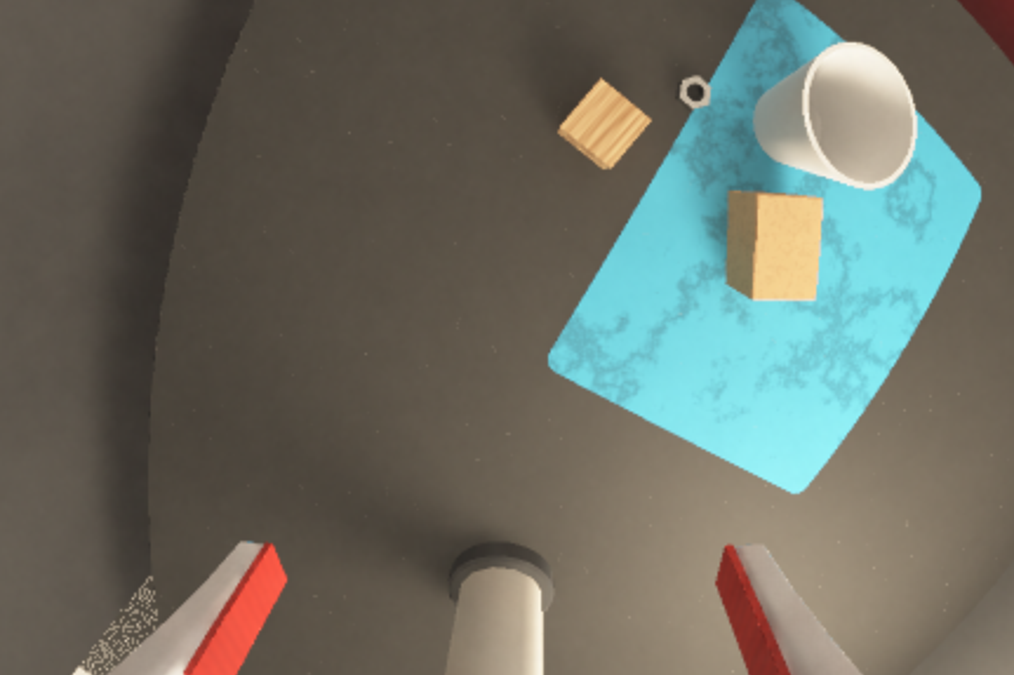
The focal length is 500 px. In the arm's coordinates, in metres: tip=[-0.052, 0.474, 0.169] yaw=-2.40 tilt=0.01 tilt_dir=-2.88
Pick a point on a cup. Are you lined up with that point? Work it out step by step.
Cup: pixel (843, 118)
Spot straight below the gripper: (525, 272)
Error right in the picture: about 0.208 m
Error up in the picture: about 0.103 m
Picture right, in the arm's axes = (cos(yaw), sin(yaw)) = (cos(-2.40), sin(-2.40)) = (-0.737, -0.675)
Picture up, in the arm's axes = (-sin(yaw), cos(yaw)) = (0.675, -0.737)
Move = error right * picture right + error up * picture up = 0.208 * (-0.737, -0.675) + 0.103 * (0.675, -0.737) = (-0.084, -0.216) m
New position = tip + move = (-0.052, 0.474) + (-0.084, -0.216) = (-0.136, 0.258) m
Length of the move = sqrt((-0.084)^2 + (-0.216)^2) = 0.232 m
Lined up (within 0.02 m)? 0.232 >= 0.02, so no
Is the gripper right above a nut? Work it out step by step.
Nut: pixel (702, 92)
Spot straight below the gripper: (525, 272)
Error right in the picture: about 0.116 m
Error up in the picture: about 0.113 m
Picture right, in the arm's axes = (cos(yaw), sin(yaw)) = (cos(-2.40), sin(-2.40)) = (-0.737, -0.675)
Picture up, in the arm's axes = (-sin(yaw), cos(yaw)) = (0.675, -0.737)
Move = error right * picture right + error up * picture up = 0.116 * (-0.737, -0.675) + 0.113 * (0.675, -0.737) = (-0.009, -0.162) m
New position = tip + move = (-0.052, 0.474) + (-0.009, -0.162) = (-0.061, 0.312) m
Length of the move = sqrt((-0.009)^2 + (-0.162)^2) = 0.162 m
Lined up (within 0.02 m)? 0.162 >= 0.02, so no
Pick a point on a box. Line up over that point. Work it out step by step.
Box: pixel (772, 245)
Spot straight below the gripper: (525, 272)
Error right in the picture: about 0.146 m
Error up in the picture: about 0.021 m
Picture right, in the arm's axes = (cos(yaw), sin(yaw)) = (cos(-2.40), sin(-2.40)) = (-0.737, -0.675)
Picture up, in the arm's axes = (-sin(yaw), cos(yaw)) = (0.675, -0.737)
Move = error right * picture right + error up * picture up = 0.146 * (-0.737, -0.675) + 0.021 * (0.675, -0.737) = (-0.093, -0.114) m
New position = tip + move = (-0.052, 0.474) + (-0.093, -0.114) = (-0.145, 0.360) m
Length of the move = sqrt((-0.093)^2 + (-0.114)^2) = 0.147 m
Lined up before moving (within 0.02 m)? 0.147 >= 0.02, so no
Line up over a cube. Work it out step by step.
Cube: pixel (603, 125)
Spot straight below the gripper: (525, 272)
Error right in the picture: about 0.048 m
Error up in the picture: about 0.088 m
Picture right, in the arm's axes = (cos(yaw), sin(yaw)) = (cos(-2.40), sin(-2.40)) = (-0.737, -0.675)
Picture up, in the arm's axes = (-sin(yaw), cos(yaw)) = (0.675, -0.737)
Move = error right * picture right + error up * picture up = 0.048 * (-0.737, -0.675) + 0.088 * (0.675, -0.737) = (0.024, -0.097) m
New position = tip + move = (-0.052, 0.474) + (0.024, -0.097) = (-0.028, 0.377) m
Length of the move = sqrt(0.024^2 + (-0.097)^2) = 0.100 m
Lined up before moving (within 0.02 m)? 0.100 >= 0.02, so no
